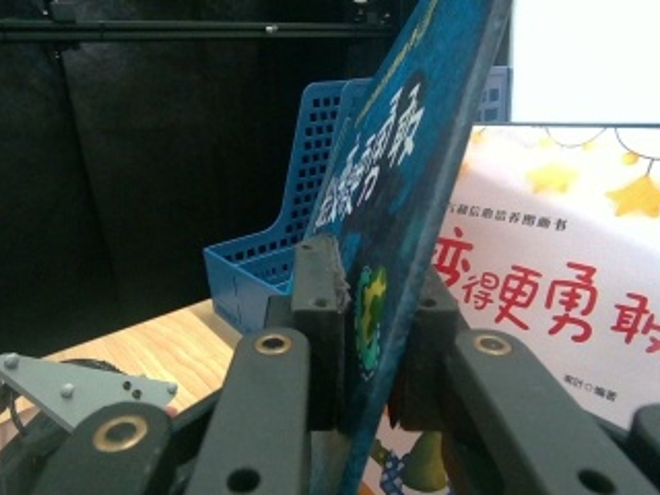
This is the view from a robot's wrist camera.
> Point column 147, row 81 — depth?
114.3cm
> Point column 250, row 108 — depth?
130.9cm
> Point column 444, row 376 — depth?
7.7cm
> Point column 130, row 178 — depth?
116.9cm
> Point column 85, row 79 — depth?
106.1cm
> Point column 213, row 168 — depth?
129.2cm
